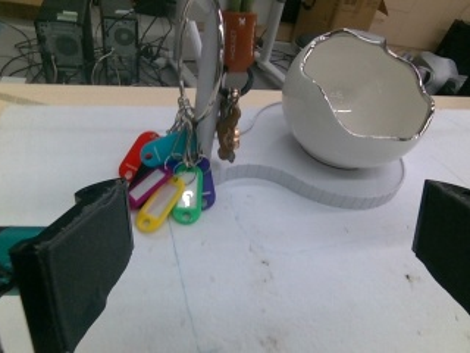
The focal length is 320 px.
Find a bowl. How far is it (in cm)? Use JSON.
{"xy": [359, 100], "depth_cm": 34.4}
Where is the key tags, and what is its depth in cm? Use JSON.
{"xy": [169, 183], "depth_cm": 24.2}
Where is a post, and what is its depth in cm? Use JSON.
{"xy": [209, 88], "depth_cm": 23.2}
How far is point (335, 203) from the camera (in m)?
0.29
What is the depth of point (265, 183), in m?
0.29
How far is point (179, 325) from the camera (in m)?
0.19
